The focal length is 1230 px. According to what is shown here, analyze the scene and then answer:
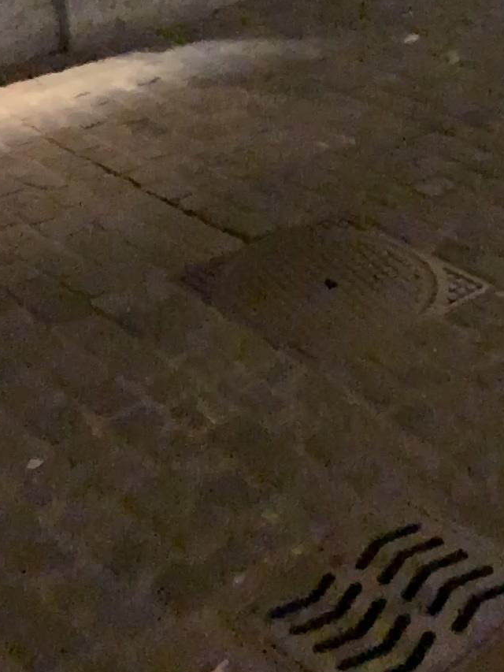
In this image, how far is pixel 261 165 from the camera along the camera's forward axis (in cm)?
325

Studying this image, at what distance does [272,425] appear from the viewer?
2.25 meters

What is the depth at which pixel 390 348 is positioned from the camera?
8.11 feet

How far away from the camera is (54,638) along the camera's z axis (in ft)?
5.95

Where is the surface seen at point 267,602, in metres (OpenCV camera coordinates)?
(0.02, 0.40, 1.86)

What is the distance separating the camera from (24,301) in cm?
267

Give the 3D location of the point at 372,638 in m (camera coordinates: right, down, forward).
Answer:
(0.18, 0.44, 1.79)

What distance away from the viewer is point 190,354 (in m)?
2.47

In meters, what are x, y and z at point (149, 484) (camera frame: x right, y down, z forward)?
(-0.17, 0.25, 2.12)

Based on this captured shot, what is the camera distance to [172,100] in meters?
3.67

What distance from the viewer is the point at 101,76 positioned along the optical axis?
3874 millimetres

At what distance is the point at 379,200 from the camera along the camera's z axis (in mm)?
3052
